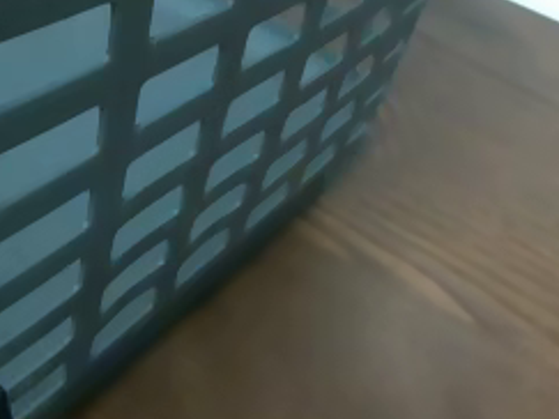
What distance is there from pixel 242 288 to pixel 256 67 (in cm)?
14.2

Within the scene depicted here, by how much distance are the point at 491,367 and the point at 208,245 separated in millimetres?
137

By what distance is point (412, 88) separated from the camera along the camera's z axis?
0.45m

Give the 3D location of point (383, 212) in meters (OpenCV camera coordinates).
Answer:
(0.052, 0.001, 0.364)

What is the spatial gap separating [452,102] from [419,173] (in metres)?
0.08

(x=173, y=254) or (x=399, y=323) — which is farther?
(x=399, y=323)

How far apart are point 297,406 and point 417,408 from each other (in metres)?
0.05

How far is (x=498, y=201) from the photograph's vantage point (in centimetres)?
38.6

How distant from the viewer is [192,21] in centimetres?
15.5

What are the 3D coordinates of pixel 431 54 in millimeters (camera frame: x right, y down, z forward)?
(102, -104, 487)

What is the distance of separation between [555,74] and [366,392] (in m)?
0.31

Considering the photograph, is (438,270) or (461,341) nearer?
(461,341)

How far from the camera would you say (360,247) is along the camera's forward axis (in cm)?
34.4

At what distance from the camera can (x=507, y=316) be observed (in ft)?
1.08

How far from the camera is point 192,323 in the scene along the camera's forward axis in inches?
11.74

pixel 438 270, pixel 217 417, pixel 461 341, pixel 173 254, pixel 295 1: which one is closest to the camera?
pixel 295 1

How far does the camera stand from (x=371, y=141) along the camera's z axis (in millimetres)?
403

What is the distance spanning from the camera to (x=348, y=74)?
26.3 cm

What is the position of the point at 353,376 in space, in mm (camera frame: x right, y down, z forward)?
(29, 64, 293)

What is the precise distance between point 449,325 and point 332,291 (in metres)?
0.05

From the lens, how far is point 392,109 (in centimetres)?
43.2

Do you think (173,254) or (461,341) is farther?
(461,341)

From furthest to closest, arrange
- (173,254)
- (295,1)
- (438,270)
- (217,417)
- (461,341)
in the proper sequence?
(438,270) → (461,341) → (217,417) → (173,254) → (295,1)
